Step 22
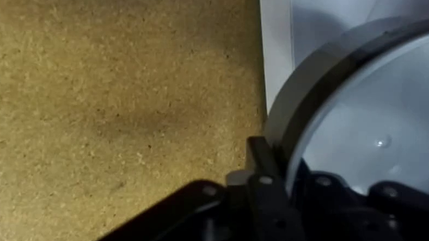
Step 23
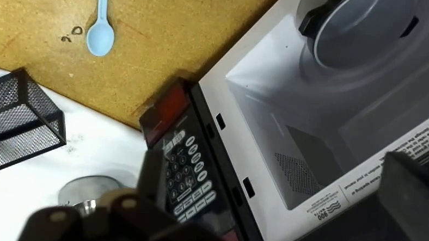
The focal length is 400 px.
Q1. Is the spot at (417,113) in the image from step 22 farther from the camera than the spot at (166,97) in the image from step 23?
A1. no

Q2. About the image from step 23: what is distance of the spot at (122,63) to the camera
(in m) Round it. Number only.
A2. 0.52

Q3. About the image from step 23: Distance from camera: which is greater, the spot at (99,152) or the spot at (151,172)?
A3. spot at (99,152)

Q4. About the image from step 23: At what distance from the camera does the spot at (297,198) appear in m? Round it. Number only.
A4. 0.44

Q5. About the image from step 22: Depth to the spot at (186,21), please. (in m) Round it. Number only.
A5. 0.27

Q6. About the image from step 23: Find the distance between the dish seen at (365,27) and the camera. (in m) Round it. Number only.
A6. 0.48

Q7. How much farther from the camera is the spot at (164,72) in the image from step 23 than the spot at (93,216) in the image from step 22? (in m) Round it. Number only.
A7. 0.29

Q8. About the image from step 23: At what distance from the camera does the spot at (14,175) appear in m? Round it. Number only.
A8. 0.62

